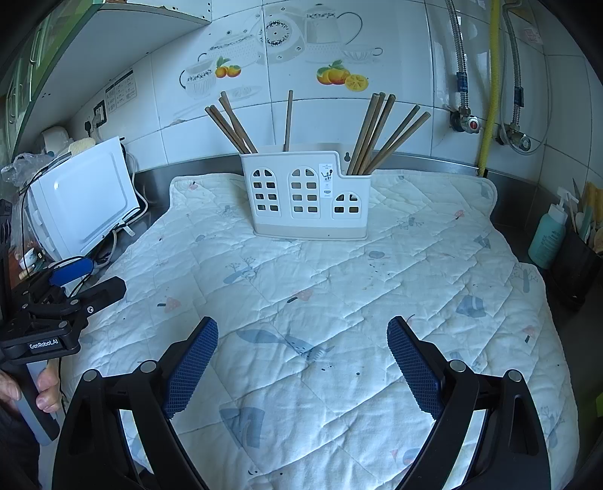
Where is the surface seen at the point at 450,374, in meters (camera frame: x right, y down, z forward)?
(0.054, 0.043, 0.063)

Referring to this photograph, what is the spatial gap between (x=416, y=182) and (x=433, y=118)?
144 mm

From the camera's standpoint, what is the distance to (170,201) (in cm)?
59.0

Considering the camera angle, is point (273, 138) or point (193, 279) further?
point (273, 138)

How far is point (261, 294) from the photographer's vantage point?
0.283m

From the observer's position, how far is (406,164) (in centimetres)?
40.0

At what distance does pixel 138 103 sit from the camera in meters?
0.432

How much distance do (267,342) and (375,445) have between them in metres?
0.148

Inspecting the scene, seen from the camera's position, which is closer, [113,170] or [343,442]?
[343,442]

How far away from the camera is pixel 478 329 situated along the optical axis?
198 millimetres

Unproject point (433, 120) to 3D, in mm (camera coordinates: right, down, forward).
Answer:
(265, -270, 347)

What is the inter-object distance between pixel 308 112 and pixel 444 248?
1.183 feet

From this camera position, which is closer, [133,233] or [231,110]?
[231,110]

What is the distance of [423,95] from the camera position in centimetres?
32.2

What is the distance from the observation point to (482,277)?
0.261 m

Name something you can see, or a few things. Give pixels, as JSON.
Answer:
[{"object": "teal bottle", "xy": [547, 238]}, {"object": "white microwave", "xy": [85, 200]}]

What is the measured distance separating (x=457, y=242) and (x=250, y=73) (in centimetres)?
52.4

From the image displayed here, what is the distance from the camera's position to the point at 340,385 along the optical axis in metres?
0.182
